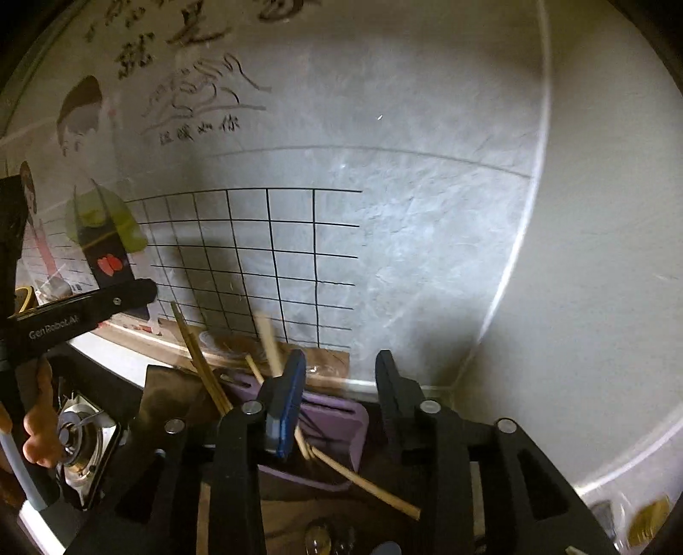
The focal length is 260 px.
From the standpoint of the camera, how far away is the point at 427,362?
303 mm

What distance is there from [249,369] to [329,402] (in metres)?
0.156

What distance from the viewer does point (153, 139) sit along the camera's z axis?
17.9 centimetres

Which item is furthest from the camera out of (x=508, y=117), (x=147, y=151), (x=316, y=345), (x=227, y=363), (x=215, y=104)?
(x=227, y=363)

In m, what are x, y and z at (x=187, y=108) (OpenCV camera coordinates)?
(-0.135, -0.160, 0.161)

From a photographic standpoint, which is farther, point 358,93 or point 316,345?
point 316,345

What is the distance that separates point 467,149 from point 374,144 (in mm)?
71

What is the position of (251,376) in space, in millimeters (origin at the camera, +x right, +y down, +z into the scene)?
(-102, 101, 280)

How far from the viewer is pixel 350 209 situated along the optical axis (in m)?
0.206

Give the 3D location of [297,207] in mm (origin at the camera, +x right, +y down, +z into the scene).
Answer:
(-36, -69, 211)

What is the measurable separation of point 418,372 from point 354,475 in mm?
164

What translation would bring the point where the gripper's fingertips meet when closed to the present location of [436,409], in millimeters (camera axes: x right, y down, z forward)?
(30, 2, -55)

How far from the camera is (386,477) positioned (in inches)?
10.41

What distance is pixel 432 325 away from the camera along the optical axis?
0.872ft

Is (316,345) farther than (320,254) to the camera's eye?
Yes

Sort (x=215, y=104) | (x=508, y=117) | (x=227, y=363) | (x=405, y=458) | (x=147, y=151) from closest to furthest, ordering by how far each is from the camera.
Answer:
(x=405, y=458)
(x=508, y=117)
(x=215, y=104)
(x=147, y=151)
(x=227, y=363)

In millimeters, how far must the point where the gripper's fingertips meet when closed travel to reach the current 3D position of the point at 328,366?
211

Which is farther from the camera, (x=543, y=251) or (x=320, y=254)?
(x=320, y=254)

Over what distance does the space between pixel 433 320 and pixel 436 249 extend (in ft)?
0.277

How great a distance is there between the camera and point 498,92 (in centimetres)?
12.4

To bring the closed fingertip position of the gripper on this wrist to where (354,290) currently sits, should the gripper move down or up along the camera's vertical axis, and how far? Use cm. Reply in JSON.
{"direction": "up", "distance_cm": 3.6}

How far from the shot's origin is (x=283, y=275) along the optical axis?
256mm

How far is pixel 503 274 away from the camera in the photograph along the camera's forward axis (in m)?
0.215

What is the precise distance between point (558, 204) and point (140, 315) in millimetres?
558

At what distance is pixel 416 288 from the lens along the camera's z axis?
0.242 metres

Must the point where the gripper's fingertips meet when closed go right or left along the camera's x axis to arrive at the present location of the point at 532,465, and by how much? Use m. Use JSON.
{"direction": "right", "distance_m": 0.052}

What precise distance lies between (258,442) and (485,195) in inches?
8.51
